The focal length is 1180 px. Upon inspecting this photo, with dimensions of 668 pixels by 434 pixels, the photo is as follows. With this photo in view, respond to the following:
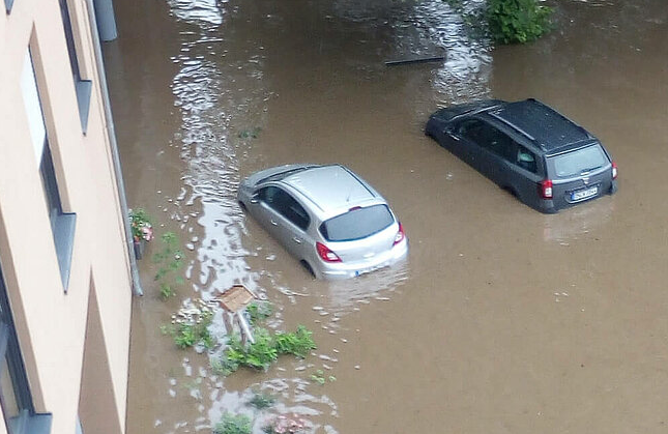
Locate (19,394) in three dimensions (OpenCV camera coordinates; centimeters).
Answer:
(-229, 129, 873)

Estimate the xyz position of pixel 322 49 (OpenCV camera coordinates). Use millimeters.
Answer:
(-201, -3028, 21487)

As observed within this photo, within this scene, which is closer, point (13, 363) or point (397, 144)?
point (13, 363)

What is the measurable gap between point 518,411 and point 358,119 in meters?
7.47

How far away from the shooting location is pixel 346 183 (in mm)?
15510

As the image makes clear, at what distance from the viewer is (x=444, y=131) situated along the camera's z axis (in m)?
17.8

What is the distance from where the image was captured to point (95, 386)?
40.2 feet

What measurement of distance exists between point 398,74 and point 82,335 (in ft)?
35.3

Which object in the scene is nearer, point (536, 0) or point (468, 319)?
point (468, 319)

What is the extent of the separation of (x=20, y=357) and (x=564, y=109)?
12161 mm

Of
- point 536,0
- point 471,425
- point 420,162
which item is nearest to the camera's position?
point 471,425

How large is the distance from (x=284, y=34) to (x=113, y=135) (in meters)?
8.35

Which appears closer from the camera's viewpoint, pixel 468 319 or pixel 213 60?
pixel 468 319

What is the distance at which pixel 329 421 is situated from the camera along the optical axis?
504 inches

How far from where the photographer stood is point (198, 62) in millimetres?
21359

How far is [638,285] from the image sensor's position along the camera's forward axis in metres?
14.5

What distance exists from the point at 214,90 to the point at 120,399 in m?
8.53

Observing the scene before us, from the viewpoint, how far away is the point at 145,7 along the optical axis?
2385cm

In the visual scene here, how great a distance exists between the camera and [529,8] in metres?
20.7

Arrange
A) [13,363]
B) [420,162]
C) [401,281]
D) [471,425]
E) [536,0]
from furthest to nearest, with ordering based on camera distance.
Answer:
[536,0] → [420,162] → [401,281] → [471,425] → [13,363]

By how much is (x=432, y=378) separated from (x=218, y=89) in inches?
339

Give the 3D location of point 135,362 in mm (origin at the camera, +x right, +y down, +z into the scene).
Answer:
(-2327, 1702, 13978)

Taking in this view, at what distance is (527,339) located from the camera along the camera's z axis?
13.7 meters
